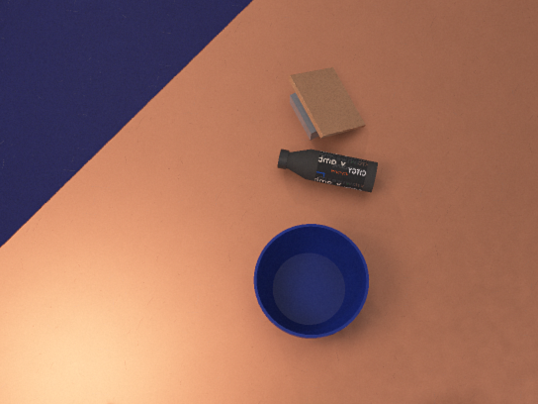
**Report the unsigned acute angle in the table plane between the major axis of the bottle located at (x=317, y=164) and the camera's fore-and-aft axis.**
76 deg

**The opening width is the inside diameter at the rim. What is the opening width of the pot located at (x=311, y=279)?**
15.6 cm

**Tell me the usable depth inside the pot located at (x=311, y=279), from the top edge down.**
8.0 cm

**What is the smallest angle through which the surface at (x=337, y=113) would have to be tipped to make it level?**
31 deg

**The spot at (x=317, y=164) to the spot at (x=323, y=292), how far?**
19.4 cm

